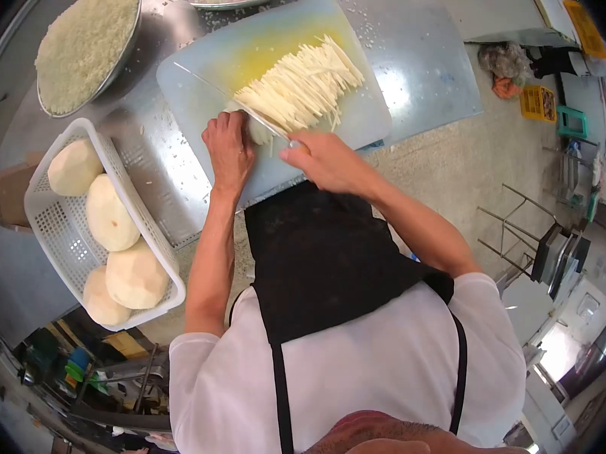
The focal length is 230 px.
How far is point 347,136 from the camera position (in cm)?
43.2

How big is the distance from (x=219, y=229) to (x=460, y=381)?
0.385m

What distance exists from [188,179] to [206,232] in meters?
0.154

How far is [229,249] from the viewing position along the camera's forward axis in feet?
1.272

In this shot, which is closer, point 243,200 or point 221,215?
point 221,215

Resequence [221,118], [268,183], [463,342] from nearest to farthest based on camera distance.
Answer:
[463,342] < [221,118] < [268,183]

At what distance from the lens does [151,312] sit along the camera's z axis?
1.384 feet

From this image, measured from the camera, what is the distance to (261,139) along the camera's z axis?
1.327 ft

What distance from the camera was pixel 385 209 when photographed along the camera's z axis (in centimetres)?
30.6

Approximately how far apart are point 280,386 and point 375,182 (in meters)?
0.262

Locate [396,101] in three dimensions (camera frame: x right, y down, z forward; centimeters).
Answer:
(20.9, -28.3, 44.0)

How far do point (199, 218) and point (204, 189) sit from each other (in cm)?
6.4

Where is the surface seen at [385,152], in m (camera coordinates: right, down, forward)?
(0.501, -0.456, 1.310)

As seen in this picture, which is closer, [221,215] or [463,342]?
[463,342]

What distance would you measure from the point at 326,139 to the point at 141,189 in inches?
16.14

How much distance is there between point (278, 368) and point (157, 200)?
0.439m

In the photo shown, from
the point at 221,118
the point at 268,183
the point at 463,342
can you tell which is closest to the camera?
the point at 463,342

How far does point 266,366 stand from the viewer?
0.591 ft

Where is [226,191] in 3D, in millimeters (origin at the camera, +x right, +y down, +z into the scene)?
(-123, -58, 360)

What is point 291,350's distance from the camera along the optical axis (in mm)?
193

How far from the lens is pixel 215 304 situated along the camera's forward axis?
1.182 feet

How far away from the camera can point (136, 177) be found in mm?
408
